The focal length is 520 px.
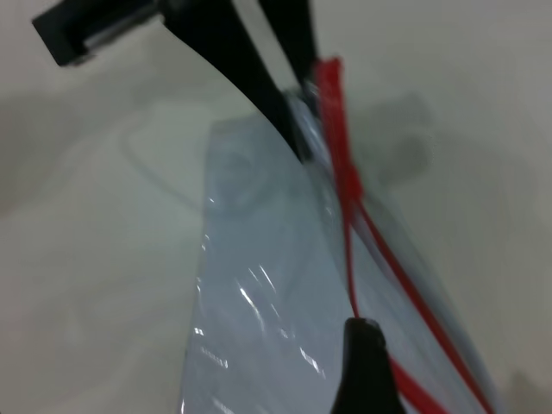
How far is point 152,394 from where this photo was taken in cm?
33.9

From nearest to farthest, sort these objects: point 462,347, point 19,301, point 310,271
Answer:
point 462,347, point 310,271, point 19,301

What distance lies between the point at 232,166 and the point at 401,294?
15.0 cm

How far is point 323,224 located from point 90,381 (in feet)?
0.615

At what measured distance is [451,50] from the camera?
368 mm

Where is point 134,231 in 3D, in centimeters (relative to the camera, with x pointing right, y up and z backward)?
(-10.1, -1.5, -38.6)

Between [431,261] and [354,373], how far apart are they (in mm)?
236

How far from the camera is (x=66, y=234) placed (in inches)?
15.80

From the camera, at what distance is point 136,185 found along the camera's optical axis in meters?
0.399

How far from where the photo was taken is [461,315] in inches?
12.02

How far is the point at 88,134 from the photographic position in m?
0.429

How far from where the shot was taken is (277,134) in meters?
0.380

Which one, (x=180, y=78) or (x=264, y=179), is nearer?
(x=264, y=179)

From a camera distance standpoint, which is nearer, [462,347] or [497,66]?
[462,347]

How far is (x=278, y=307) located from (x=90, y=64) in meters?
0.276

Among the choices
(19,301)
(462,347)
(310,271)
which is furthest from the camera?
(19,301)

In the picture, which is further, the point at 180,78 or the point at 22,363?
the point at 180,78

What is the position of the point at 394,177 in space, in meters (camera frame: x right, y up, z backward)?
(0.081, 0.023, -0.346)

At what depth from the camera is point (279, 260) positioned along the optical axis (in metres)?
0.347

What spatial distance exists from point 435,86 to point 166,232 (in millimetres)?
214

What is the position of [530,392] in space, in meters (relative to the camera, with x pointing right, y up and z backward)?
(0.139, -0.097, -0.283)

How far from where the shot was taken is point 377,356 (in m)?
0.105

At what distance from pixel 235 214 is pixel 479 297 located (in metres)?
0.166
